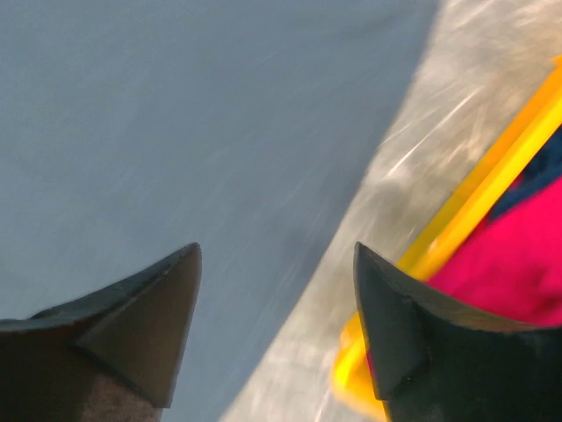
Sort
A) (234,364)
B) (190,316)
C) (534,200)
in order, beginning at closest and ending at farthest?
(190,316) → (534,200) → (234,364)

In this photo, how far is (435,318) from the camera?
0.236 ft

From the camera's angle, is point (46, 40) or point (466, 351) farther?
point (46, 40)

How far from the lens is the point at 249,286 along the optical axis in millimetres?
311

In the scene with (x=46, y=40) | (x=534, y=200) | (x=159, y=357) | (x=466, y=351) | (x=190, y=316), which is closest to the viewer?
(x=466, y=351)

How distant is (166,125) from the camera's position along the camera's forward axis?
27.9 cm

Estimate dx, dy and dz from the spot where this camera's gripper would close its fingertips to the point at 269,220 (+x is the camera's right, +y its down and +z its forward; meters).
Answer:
(-0.011, -0.009, 0.149)

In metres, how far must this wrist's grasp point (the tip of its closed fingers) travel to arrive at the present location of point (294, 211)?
0.150

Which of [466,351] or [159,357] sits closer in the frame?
[466,351]

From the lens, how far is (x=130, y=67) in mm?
268

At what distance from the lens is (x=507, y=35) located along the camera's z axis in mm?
272

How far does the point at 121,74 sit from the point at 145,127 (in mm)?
43

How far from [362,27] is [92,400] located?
28.5 centimetres

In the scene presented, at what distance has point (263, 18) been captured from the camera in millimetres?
264

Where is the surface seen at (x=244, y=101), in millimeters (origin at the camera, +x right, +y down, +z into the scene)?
(-35, -86, 277)

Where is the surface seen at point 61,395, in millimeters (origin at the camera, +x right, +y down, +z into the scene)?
(-42, 34, 63)

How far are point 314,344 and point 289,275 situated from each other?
0.244ft

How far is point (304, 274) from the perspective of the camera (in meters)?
0.311

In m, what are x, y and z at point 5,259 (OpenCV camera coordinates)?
(-0.247, 0.044, 0.299)

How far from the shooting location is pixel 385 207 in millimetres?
299

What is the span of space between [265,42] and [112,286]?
230 millimetres

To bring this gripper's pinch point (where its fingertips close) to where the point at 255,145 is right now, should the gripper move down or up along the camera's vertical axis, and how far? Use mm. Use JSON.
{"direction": "up", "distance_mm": 71}

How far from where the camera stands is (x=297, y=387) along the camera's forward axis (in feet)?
1.105

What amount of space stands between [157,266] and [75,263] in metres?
0.236

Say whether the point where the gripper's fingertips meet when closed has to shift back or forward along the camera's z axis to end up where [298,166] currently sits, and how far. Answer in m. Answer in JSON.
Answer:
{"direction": "forward", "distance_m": 0.140}

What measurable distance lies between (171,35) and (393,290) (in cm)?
26.0

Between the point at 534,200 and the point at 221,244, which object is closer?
the point at 534,200
